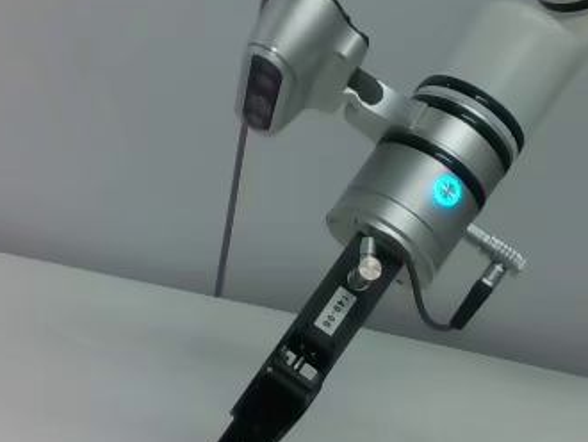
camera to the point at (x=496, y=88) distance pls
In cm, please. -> About 46.2 centimetres.
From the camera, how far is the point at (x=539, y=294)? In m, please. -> About 0.799 metres.
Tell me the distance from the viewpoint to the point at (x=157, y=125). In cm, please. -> About 80.2 centimetres.
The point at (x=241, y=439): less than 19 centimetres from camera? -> No.
